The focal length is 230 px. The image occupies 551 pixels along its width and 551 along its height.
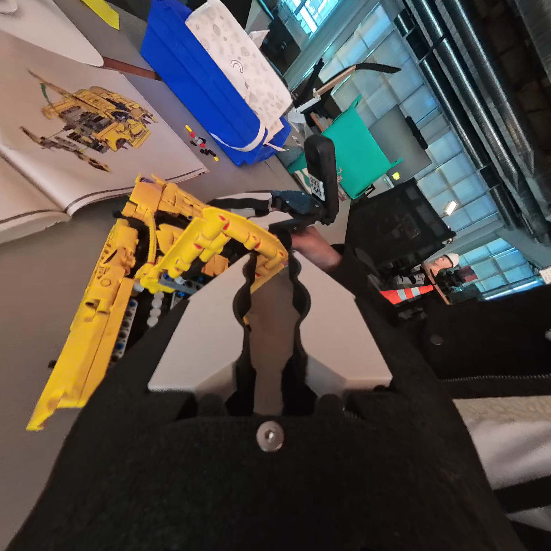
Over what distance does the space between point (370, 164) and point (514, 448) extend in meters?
1.320

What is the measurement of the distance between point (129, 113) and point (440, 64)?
6.514m

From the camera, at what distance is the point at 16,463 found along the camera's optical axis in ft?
0.430

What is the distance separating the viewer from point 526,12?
224.3 centimetres

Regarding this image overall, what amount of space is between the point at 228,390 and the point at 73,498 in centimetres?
3.7

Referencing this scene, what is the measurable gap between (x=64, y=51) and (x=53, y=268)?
322mm

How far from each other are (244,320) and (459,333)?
0.285 meters

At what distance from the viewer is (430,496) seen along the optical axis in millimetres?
42

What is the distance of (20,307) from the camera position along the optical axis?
0.162m

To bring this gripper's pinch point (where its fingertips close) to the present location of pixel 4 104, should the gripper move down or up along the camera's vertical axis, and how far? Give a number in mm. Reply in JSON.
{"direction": "up", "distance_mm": 135}

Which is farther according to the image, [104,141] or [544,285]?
[544,285]

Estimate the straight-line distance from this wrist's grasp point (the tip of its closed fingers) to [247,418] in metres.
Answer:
0.111

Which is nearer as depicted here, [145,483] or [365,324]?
[145,483]

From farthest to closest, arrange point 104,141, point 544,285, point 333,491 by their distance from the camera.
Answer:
point 544,285
point 104,141
point 333,491

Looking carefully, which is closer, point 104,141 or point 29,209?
point 29,209

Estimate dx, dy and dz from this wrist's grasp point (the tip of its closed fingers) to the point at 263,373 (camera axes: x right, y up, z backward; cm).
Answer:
(-1.5, -13.6, -13.6)

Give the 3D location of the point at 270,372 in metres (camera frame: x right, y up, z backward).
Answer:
(-0.006, -0.125, -0.296)

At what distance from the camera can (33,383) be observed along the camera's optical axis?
0.492 ft

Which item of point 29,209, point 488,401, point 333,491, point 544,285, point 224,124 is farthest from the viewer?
point 224,124

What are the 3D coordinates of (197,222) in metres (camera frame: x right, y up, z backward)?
(-0.044, 0.030, -0.131)

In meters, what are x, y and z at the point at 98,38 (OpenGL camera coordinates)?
(-0.284, 0.380, -0.370)

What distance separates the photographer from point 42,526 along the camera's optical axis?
4.1 centimetres

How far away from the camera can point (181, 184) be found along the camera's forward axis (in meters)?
0.347

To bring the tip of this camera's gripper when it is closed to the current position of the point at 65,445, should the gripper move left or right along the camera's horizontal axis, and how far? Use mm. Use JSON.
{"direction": "left", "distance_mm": 51}

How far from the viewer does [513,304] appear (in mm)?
300

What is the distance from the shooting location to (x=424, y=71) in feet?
15.794

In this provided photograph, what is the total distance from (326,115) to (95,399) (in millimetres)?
4330
